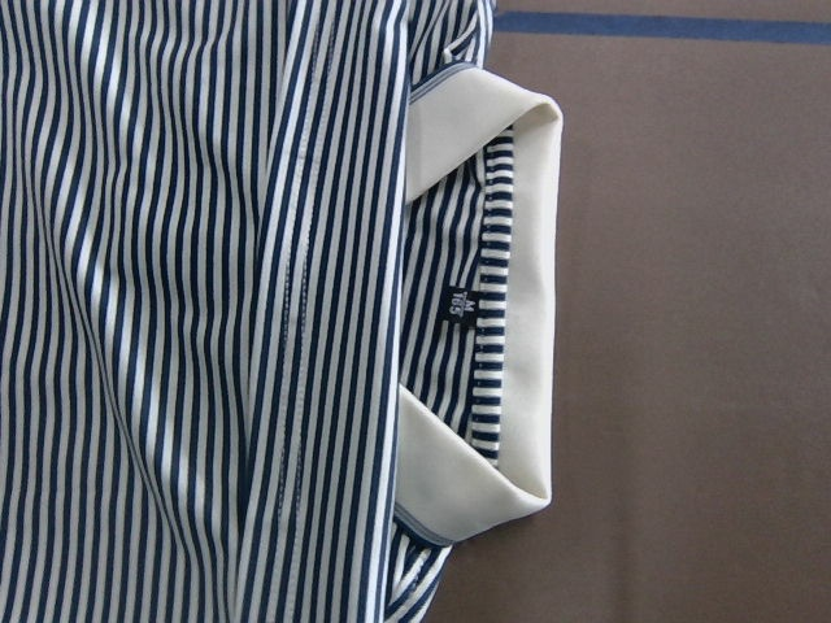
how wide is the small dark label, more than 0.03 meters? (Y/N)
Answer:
N.
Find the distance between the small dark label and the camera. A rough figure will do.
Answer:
0.23 meters.
